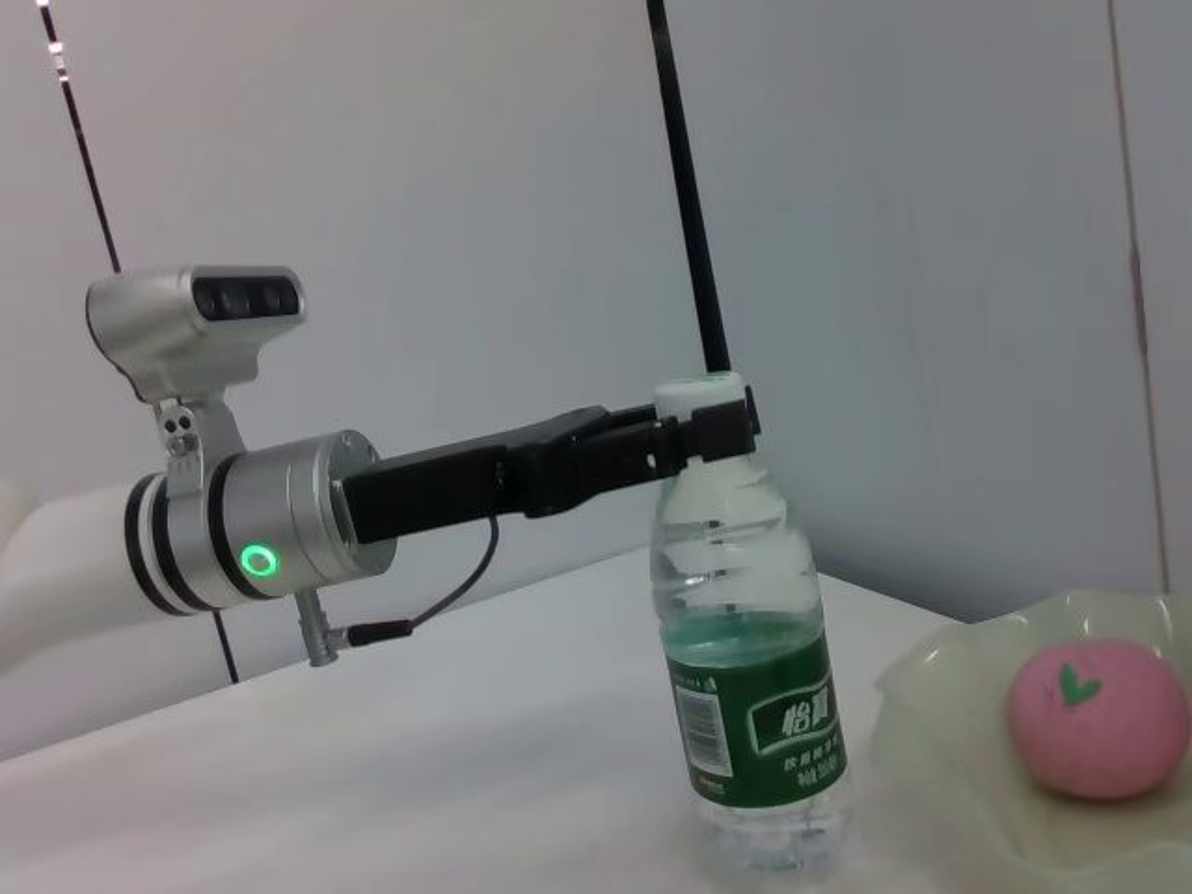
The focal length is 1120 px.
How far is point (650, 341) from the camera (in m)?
0.880
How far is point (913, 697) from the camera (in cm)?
47.3
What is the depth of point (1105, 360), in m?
0.541
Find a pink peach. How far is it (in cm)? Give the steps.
Position in the image: (1096, 717)
Endpoints: (1087, 640), (1113, 800)
Span in pixels = sqrt((1113 - 1087)^2 + (800 - 640)^2) = 162 px
Physical span: about 6.2 cm
Depth = focal length * physical span / span in pixels = 1120 * 6.2 / 162 = 42.9 cm
